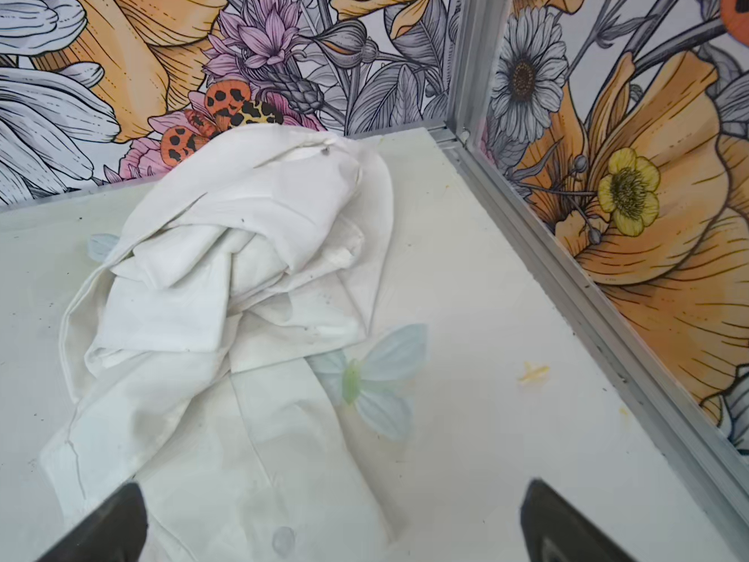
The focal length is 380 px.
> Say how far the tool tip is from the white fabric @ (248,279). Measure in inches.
roughly 6.3in
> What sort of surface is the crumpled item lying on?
A flat, whitish surface with faint floral marks
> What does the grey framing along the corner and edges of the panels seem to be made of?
The grey framing seems to be made of metal, perhaps aluminum.
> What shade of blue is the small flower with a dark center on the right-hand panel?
That small flower is not blue; it is yellow.
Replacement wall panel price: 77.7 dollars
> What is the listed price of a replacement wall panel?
The listed price is 77.7 dollars.
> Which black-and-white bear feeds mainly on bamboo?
The giant panda
